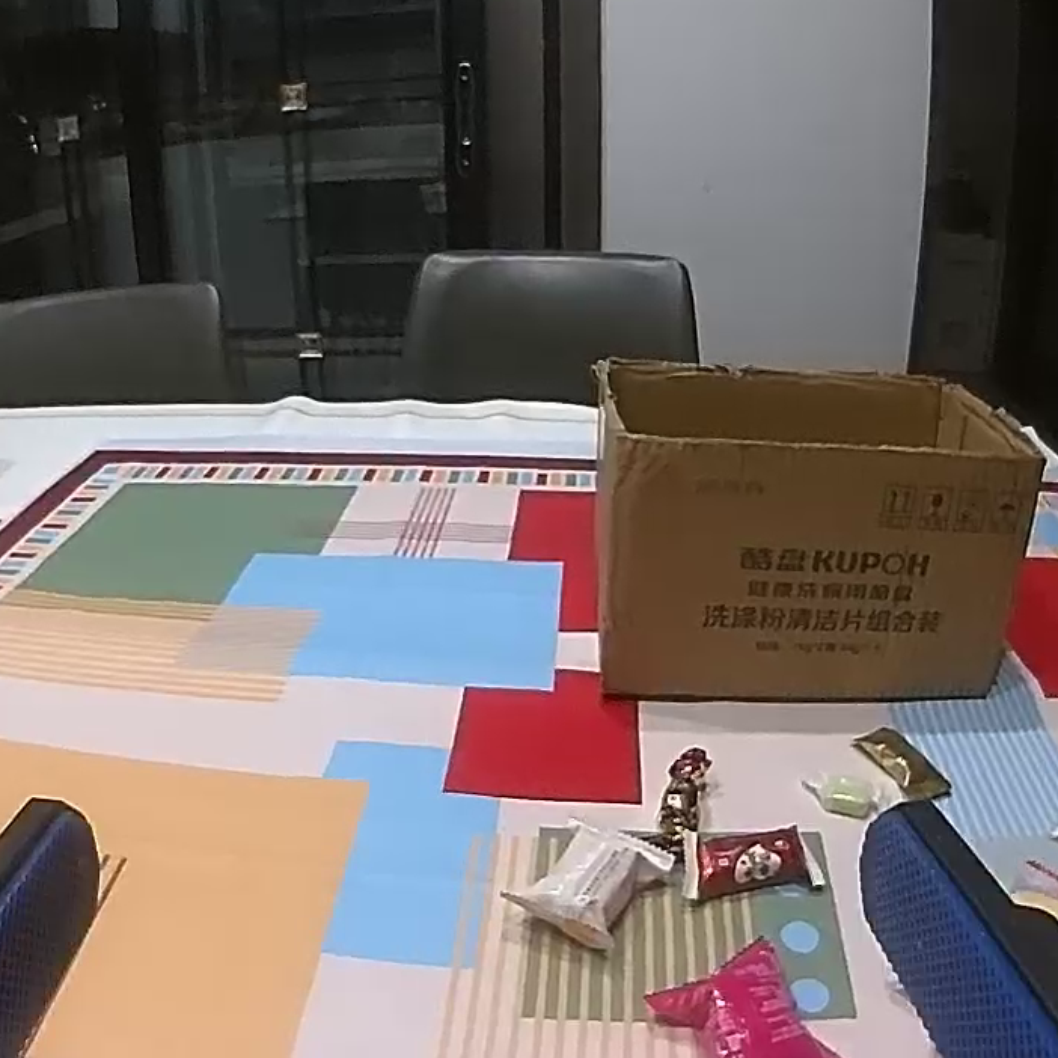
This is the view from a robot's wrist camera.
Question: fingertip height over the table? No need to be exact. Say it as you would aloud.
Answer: twenty-two centimetres

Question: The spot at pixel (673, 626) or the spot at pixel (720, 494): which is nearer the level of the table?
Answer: the spot at pixel (673, 626)

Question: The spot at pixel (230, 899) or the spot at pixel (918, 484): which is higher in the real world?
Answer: the spot at pixel (918, 484)

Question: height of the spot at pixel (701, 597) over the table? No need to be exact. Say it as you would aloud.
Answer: seven centimetres

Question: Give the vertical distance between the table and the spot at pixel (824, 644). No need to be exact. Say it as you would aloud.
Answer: four centimetres

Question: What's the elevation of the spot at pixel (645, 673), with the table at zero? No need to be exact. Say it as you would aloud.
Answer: two centimetres

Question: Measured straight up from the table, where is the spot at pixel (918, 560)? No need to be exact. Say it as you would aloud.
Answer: nine centimetres

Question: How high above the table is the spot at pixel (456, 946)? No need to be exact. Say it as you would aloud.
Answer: zero centimetres

